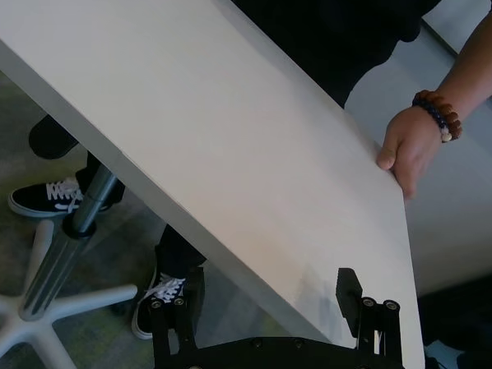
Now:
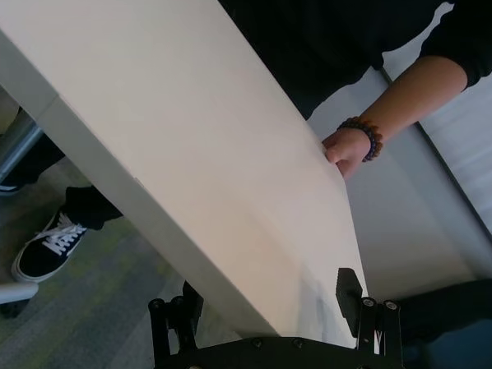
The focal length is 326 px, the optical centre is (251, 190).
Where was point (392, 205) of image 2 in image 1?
[470, 181]
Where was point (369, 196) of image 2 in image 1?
[442, 174]
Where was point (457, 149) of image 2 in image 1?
out of view
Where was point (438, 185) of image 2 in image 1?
out of view
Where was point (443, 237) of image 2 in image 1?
out of view
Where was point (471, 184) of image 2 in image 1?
out of view
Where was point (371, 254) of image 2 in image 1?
[452, 236]
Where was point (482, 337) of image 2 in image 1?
out of view
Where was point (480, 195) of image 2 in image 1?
out of view
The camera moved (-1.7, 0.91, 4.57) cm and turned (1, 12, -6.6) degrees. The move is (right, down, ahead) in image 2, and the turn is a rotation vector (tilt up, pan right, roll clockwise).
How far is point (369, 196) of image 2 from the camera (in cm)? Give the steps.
In image 1: (442, 174)
Lens distortion: small
With the camera's turn undone = (442, 174) rotated by (-1, -12, 6.6) degrees = (360, 197)
Shift in x = 360 - 369 = -9 px, too small to triangulate
Depth ≈ 130.1 cm
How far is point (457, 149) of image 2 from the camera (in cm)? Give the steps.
In image 1: out of view, so can't triangulate
Depth ≈ 114.9 cm
